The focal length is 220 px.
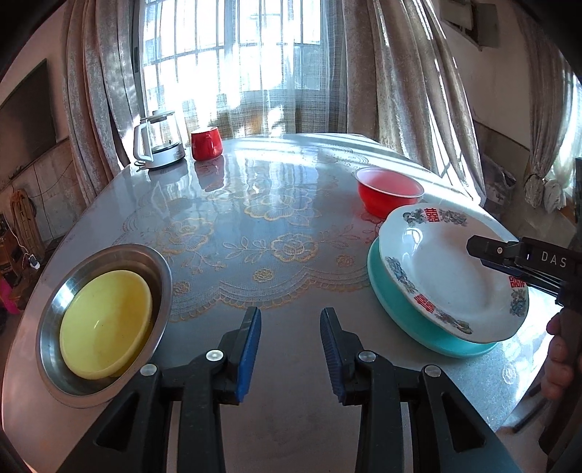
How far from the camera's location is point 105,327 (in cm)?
16.6

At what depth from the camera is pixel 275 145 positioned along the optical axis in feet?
2.150

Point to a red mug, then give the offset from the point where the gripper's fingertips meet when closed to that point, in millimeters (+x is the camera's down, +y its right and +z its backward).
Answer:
(206,144), offset (-333, -224, -394)

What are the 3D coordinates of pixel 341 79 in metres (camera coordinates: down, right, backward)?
(-0.868, 0.258, -0.842)

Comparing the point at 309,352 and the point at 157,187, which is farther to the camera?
the point at 157,187

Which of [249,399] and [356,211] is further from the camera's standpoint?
[356,211]

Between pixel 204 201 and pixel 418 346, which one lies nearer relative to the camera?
pixel 418 346

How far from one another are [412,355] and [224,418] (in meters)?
0.165

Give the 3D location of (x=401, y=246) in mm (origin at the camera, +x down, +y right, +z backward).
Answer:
(-8, 120, -220)

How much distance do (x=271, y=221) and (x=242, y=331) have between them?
0.238 m

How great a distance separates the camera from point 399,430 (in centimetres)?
4.1

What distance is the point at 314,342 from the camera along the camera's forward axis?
0.181 metres

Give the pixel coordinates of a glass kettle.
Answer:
(156, 142)

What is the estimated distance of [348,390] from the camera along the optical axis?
6.6 centimetres

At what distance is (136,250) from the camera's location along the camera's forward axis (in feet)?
0.626

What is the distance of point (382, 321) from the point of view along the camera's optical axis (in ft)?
0.635

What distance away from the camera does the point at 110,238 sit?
0.300 m

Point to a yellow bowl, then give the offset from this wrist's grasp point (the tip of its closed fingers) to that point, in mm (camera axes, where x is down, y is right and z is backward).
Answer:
(106, 323), offset (39, -194, -38)

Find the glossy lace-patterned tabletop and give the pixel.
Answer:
(254,226)

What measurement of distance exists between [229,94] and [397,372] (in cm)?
119.5

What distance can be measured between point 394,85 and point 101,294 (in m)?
1.153

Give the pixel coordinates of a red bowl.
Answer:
(389, 192)

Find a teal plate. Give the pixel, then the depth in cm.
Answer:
[404,309], 18.6 cm
